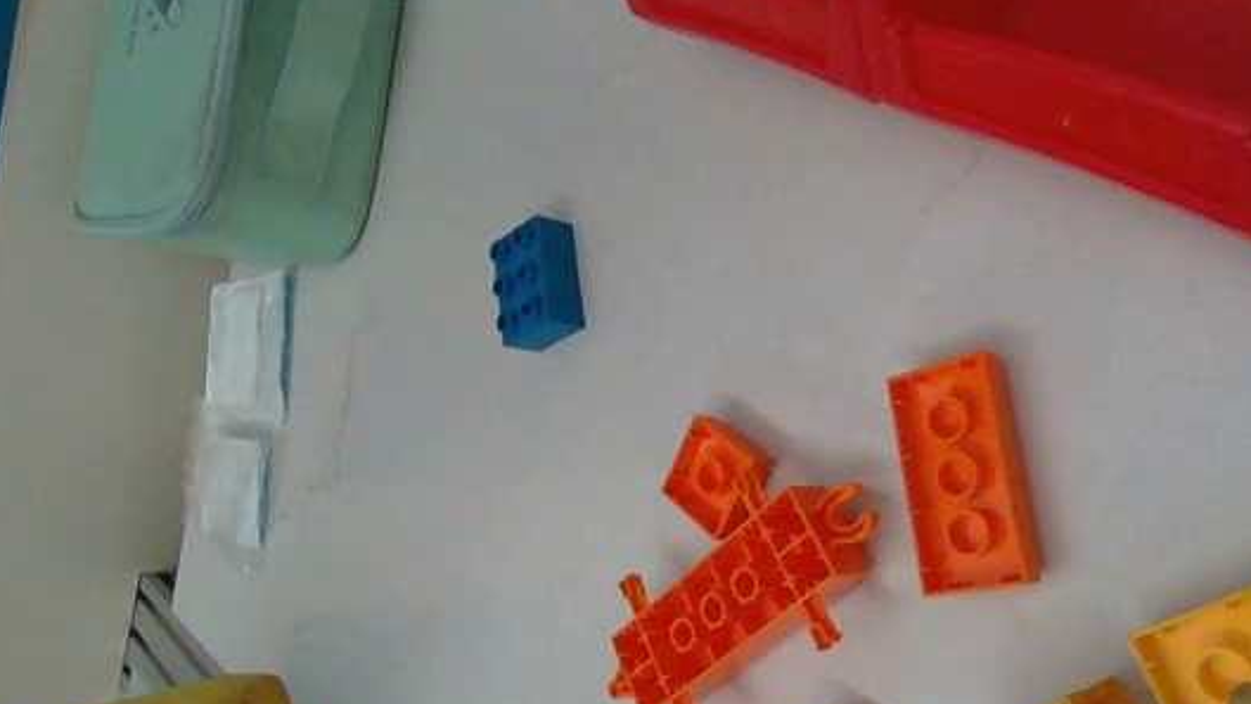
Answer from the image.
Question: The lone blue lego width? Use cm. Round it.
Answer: 4 cm

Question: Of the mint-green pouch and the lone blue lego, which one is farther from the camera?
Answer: The mint-green pouch

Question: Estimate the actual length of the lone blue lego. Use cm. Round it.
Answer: 5 cm

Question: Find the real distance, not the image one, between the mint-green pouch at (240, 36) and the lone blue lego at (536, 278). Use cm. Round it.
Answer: 22 cm

